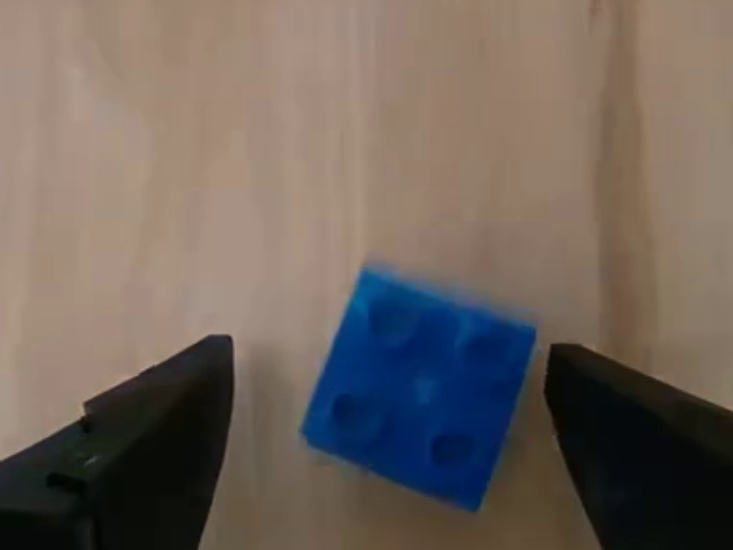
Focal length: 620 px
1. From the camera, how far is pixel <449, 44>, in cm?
13.8
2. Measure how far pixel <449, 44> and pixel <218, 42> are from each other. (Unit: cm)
5.2
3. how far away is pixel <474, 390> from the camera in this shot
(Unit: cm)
10.4
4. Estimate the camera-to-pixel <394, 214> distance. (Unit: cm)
13.1
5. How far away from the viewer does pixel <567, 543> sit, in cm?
12.0
